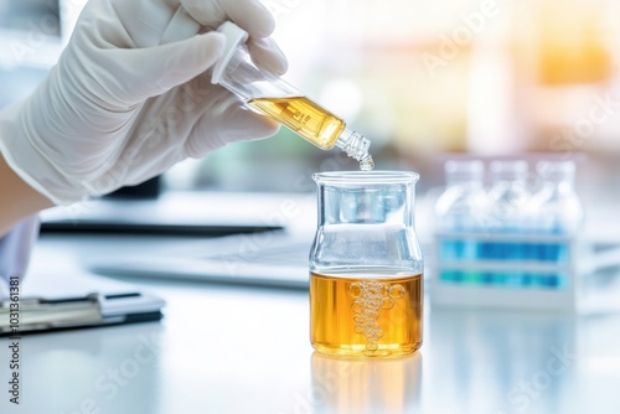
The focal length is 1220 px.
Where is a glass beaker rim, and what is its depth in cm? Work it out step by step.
Position in the image: (366, 177)
Edges: (313, 177), (419, 176)
Size in pixels = sqrt((419 - 313)^2 + (177 - 176)^2) = 106 px
Physical size ≈ 6.2 cm
Depth = focal length * physical size / size in pixels = 1220 * 6.2 / 106 = 71.4 cm
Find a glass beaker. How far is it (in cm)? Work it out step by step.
Position in the image: (365, 265)
Edges: (365, 355), (367, 174)
Size in pixels = sqrt((367 - 365)^2 + (355 - 174)^2) = 181 px
Physical size ≈ 10.7 cm
Depth = focal length * physical size / size in pixels = 1220 * 10.7 / 181 = 72.1 cm
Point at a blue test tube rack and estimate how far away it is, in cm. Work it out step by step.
Position in the image: (505, 267)
Edges: (430, 265), (579, 268)
Size in pixels = sqrt((579 - 430)^2 + (268 - 265)^2) = 149 px
Physical size ≈ 10.5 cm
Depth = focal length * physical size / size in pixels = 1220 * 10.5 / 149 = 86.0 cm
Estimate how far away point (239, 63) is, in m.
0.716
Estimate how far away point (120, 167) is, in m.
0.854
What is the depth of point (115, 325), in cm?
82.9
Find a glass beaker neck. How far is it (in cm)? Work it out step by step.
Position in the image: (366, 197)
Edges: (319, 197), (413, 198)
Size in pixels = sqrt((413 - 319)^2 + (198 - 197)^2) = 94 px
Physical size ≈ 5.6 cm
Depth = focal length * physical size / size in pixels = 1220 * 5.6 / 94 = 72.7 cm
